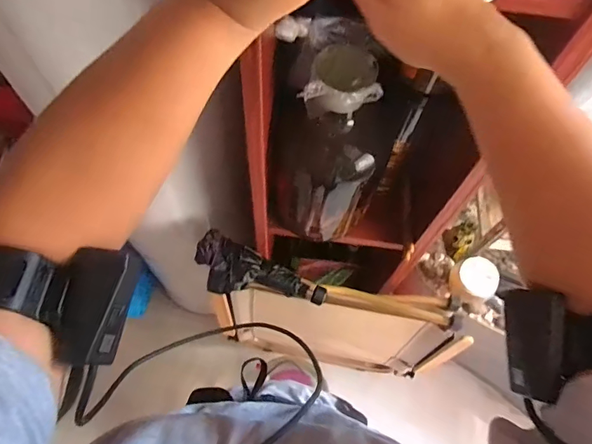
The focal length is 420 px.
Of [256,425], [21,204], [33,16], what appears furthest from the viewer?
[33,16]

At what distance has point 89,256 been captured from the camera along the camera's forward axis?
26.4 centimetres

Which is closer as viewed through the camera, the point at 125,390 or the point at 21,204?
the point at 21,204

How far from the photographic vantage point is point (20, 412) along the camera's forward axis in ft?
0.702

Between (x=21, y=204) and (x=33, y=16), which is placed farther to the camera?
(x=33, y=16)

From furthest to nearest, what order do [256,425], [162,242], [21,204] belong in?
[162,242] > [256,425] > [21,204]

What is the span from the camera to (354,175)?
60.2 cm

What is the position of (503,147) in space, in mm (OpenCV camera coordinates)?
(138, -50, 280)

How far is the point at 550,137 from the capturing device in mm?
264

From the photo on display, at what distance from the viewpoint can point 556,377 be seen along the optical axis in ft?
0.854

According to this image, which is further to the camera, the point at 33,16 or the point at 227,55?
the point at 33,16

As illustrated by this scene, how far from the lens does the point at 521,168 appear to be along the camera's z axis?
277mm

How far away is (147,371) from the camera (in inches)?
47.88

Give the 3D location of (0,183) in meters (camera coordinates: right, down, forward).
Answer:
(-0.173, -0.022, 0.247)

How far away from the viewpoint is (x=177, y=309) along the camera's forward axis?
4.900 ft

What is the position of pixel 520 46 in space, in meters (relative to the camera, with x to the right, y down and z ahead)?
(0.139, -0.108, 0.263)

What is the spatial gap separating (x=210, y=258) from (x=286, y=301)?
416 millimetres

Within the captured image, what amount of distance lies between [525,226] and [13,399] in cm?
31.9

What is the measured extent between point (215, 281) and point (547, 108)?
0.632 meters

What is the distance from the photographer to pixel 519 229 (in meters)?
0.284

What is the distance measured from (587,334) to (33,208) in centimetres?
34.5

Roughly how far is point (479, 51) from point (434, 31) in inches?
1.24

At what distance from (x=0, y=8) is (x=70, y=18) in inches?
2.61
